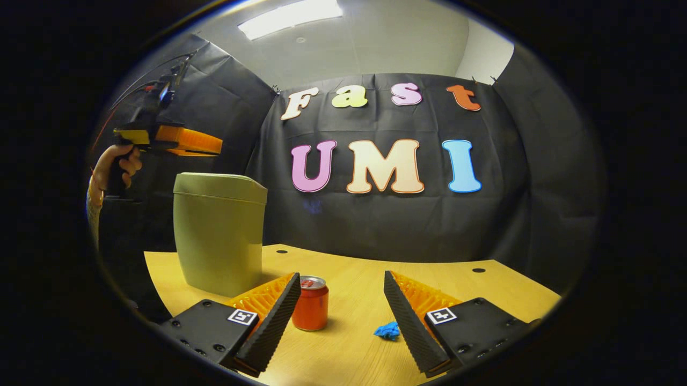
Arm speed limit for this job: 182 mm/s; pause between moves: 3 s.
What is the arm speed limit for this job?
182 mm/s

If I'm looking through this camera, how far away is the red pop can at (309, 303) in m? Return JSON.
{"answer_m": 0.190}

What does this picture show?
A fisheye view over a wooden table with a red can, a pale green bin and a crumpled blue item between and beyond two gripper jaws, with colourful letters on a black backdrop and a hand holding a device at the left.

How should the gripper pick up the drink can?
Close the jaws gently around its sides and keep it upright so it doesn't dent or spill.

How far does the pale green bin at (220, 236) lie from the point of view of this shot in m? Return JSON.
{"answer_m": 0.246}

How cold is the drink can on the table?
Can't tell from the photo.

